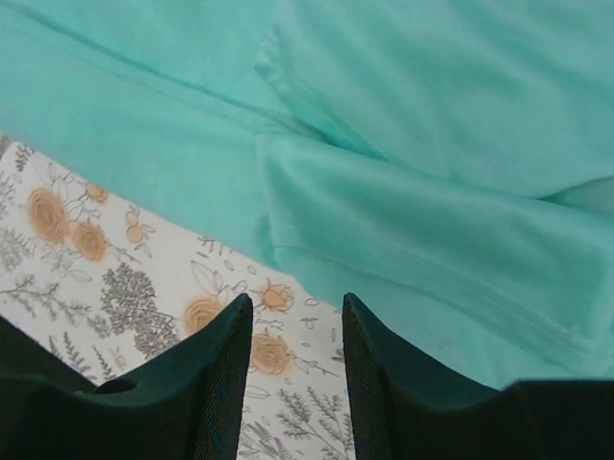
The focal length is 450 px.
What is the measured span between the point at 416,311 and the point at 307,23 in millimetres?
145

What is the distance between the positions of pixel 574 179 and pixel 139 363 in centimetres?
28.9

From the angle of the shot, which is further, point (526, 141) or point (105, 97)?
point (105, 97)

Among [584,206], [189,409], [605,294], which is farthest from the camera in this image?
[584,206]

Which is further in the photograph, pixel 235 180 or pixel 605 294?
pixel 235 180

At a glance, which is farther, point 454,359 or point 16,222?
point 16,222

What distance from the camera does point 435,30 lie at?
0.192 metres

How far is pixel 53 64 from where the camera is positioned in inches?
10.67

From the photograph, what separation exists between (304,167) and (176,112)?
88mm

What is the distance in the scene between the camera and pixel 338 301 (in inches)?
9.37

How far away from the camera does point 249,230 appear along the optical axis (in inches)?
9.81

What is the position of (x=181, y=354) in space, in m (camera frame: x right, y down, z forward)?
(-0.026, 0.026, 0.091)

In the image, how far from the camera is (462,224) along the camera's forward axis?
0.606 ft

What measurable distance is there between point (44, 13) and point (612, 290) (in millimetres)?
328

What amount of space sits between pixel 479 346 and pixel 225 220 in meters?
0.148

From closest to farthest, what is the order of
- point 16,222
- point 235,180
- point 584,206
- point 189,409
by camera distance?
1. point 189,409
2. point 584,206
3. point 235,180
4. point 16,222

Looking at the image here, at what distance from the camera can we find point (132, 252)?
11.52 inches

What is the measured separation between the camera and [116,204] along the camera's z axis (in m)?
0.288

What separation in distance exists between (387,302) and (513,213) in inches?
3.06

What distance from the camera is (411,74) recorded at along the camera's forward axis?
196 millimetres

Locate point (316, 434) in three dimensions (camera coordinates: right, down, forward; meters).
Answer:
(0.006, 0.125, 0.270)

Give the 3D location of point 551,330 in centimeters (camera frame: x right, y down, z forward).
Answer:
(9.8, 4.0, 18.0)

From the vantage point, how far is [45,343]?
13.90 inches
